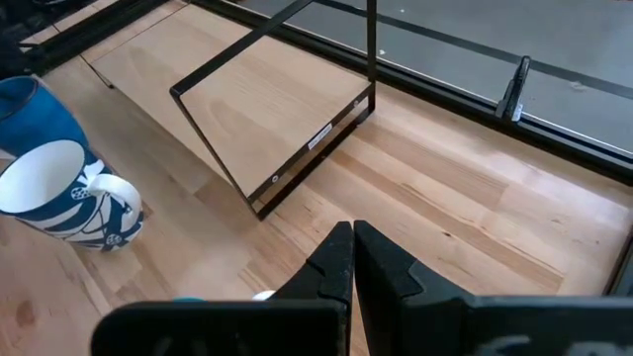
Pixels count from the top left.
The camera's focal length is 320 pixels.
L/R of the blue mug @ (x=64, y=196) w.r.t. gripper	left
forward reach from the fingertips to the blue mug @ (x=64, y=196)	5.9 inches
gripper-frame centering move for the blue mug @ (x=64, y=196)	left 9.1 inches / down 2.1 inches
